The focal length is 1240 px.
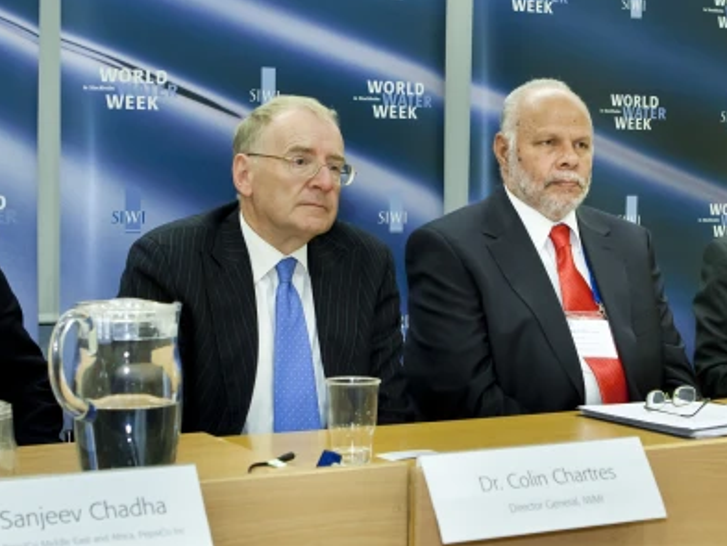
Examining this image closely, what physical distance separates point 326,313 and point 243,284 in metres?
0.19

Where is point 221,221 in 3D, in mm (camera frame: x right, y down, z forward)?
(-316, -116, 2803)

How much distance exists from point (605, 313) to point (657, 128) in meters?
1.56

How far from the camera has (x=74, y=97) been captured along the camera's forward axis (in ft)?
11.8

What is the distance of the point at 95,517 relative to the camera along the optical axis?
46.4 inches

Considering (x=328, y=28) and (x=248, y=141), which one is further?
(x=328, y=28)

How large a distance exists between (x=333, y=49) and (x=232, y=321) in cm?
145

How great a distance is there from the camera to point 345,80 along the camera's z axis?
386cm

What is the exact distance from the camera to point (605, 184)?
419cm

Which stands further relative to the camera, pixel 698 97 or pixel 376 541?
pixel 698 97

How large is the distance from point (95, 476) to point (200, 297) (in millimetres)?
1472

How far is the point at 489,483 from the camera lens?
4.47 feet

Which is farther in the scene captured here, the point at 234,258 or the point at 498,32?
the point at 498,32

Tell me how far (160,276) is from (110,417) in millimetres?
1328

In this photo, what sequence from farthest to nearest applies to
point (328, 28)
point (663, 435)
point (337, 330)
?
point (328, 28)
point (337, 330)
point (663, 435)

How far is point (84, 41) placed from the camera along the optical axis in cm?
360

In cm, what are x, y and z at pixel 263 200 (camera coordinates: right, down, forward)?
(-22, -16, 280)

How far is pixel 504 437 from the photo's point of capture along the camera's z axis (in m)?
1.74

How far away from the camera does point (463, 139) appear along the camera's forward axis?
418 centimetres

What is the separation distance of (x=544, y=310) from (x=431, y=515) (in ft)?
4.89

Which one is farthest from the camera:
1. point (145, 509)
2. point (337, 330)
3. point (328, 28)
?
point (328, 28)

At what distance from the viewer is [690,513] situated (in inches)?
59.1

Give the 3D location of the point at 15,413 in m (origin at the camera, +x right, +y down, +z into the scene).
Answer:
(-0.69, 0.28, 2.53)
